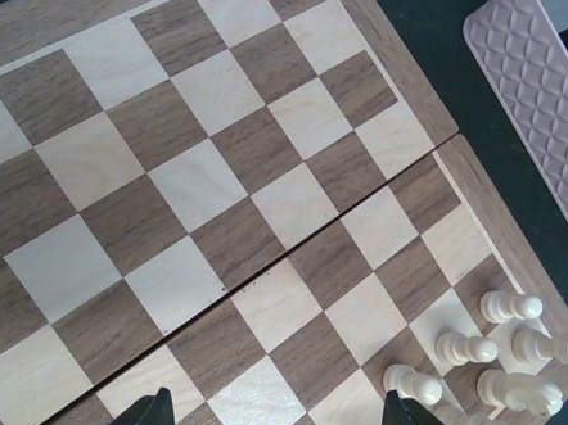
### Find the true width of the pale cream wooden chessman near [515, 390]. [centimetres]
1.6 cm

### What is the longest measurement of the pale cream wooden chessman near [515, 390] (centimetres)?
3.7 cm

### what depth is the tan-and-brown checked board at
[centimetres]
21.1 cm

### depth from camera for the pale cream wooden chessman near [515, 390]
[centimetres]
21.5 cm

